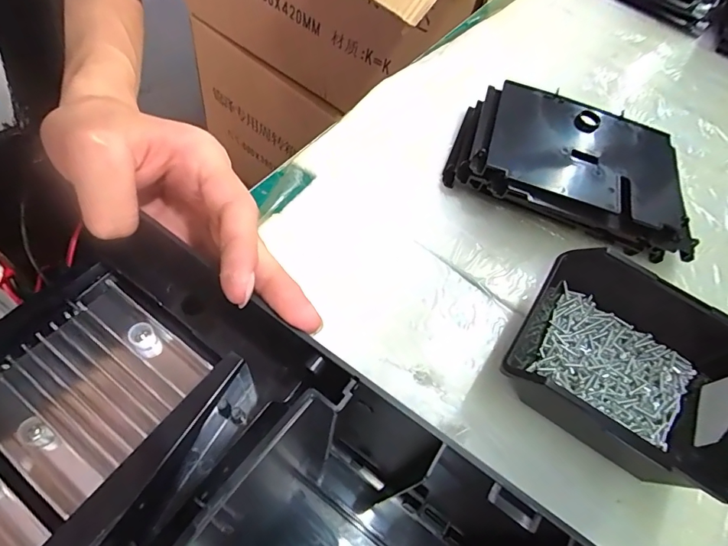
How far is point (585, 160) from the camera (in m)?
0.372
